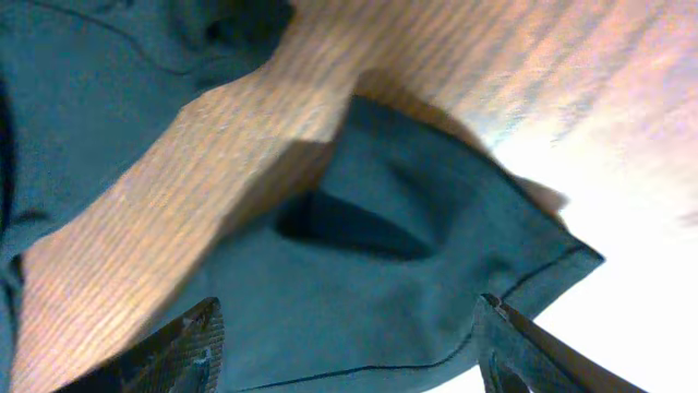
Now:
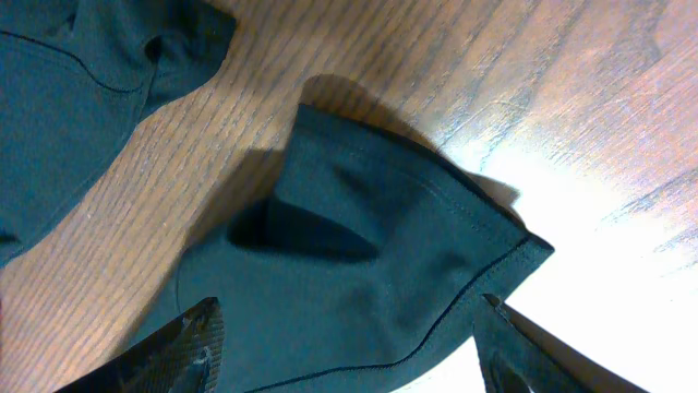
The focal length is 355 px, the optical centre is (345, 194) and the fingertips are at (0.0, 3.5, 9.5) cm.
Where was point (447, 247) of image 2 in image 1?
[494, 251]
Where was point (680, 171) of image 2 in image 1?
out of view
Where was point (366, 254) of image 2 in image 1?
[415, 253]
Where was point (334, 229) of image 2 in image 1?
[383, 226]
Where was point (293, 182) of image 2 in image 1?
[342, 176]
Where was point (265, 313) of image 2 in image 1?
[300, 307]
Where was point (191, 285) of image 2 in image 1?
[225, 274]
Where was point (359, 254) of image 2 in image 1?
[408, 253]
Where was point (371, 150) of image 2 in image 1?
[425, 147]
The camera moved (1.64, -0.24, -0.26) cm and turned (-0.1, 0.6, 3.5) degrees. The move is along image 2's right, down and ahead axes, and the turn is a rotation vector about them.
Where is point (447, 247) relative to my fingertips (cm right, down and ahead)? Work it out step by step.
In image 1: (494, 251)
Lens distortion: small
Corrected for the turn = (494, 251) rotated by (0.1, -0.6, -3.5) degrees = (493, 241)
Shift in x = 493 - 447 = 46 px
Pixels from centre = 493 - 345 = 148 px
Depth = (focal length · move right - pixels from centre · move ahead) / shift = (355 · 1.64 - 148 · (-0.26)) / 46 = (582.2 - (-38.48)) / 46 = 620.68 / 46 = 13.5 cm
Right of the camera = (x - centre x) · depth / focal length = (447 - 345) · 13.5 / 355 = 3.9 cm
Down from the camera = (y - centre y) · depth / focal length = (247 - 194) · 13.5 / 355 = 2.0 cm
From the fingertips = (right, down, depth) - fingertips = (3.9, 2.0, 13.5) - (0.0, 3.5, 9.5) = (3.9, -1.5, 4.0) cm
Would the fingertips close on that exact spot? no
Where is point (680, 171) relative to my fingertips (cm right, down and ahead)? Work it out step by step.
In image 1: out of view, so can't triangulate
Depth by eye ≈ 13.0 cm
Right of the camera = (x - centre x) · depth / focal length = (680 - 345) · 13.0 / 355 = 12.3 cm
Down from the camera = (y - centre y) · depth / focal length = (171 - 194) · 13.0 / 355 = -0.8 cm
From the fingertips = (right, down, depth) - fingertips = (12.3, -0.8, 13.0) - (0.0, 3.5, 9.5) = (12.3, -4.3, 3.5) cm
Would the fingertips close on that exact spot? no
